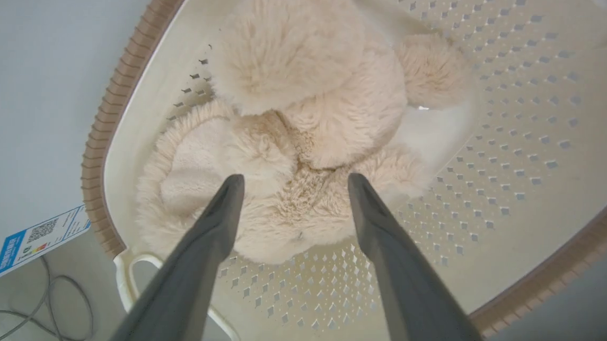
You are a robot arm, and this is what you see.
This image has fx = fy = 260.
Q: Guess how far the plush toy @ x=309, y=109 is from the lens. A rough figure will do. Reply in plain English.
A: Along the camera's viewing axis, the plush toy @ x=309, y=109 is 0.15 m out.
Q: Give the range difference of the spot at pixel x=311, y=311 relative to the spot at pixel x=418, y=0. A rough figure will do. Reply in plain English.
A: The difference in camera distance, the spot at pixel x=311, y=311 minus the spot at pixel x=418, y=0, is 0.04 m.
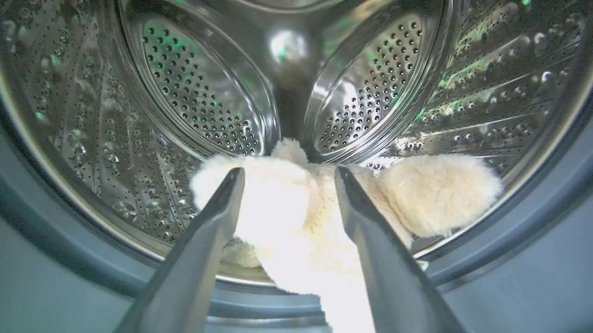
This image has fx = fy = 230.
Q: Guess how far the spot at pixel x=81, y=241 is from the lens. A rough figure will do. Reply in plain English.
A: Along the camera's viewing axis, the spot at pixel x=81, y=241 is 0.12 m out.
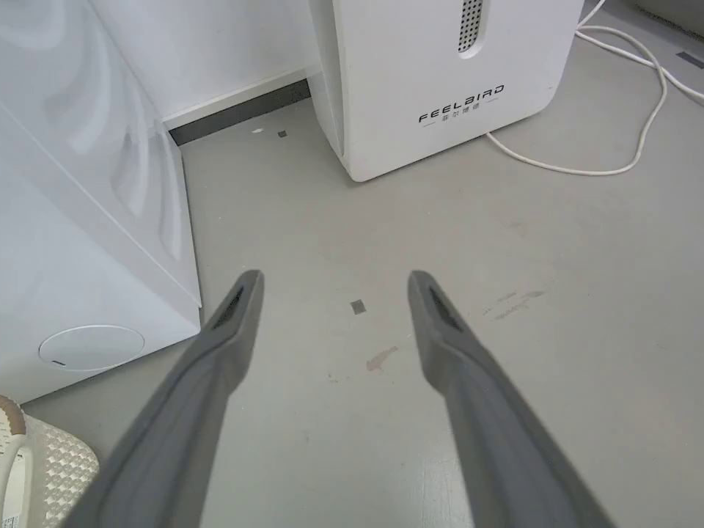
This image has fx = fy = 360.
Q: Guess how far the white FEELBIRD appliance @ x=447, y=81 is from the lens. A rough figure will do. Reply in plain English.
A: Along the camera's viewing axis, the white FEELBIRD appliance @ x=447, y=81 is 0.51 m out.
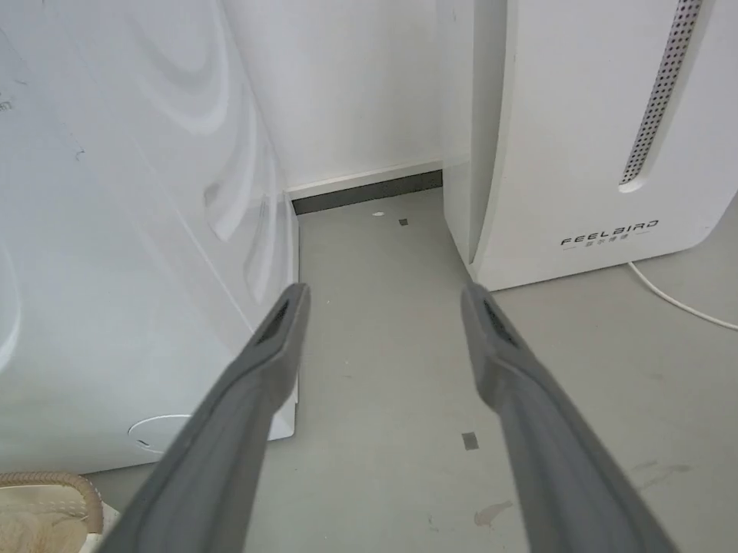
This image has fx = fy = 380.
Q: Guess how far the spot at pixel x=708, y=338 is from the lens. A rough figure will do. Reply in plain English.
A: Along the camera's viewing axis, the spot at pixel x=708, y=338 is 0.50 m out.
